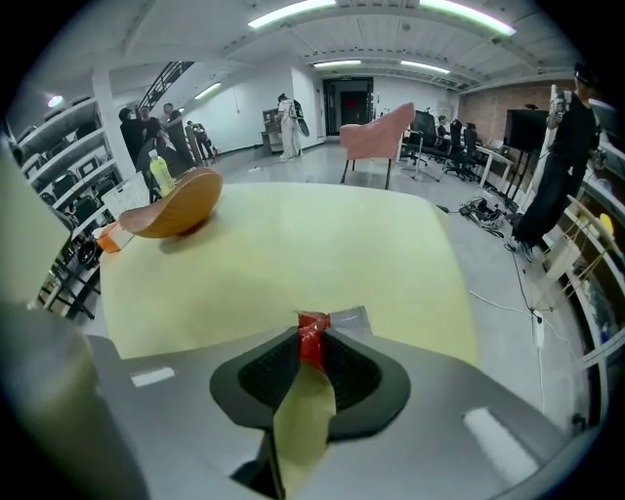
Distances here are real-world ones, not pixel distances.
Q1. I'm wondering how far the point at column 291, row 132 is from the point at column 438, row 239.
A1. Approximately 371.9 centimeters.

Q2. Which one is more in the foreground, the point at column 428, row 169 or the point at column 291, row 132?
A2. The point at column 428, row 169.

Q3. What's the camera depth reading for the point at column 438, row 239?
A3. Approximately 17.7 centimeters.

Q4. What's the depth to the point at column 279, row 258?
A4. Approximately 17.4 centimeters.

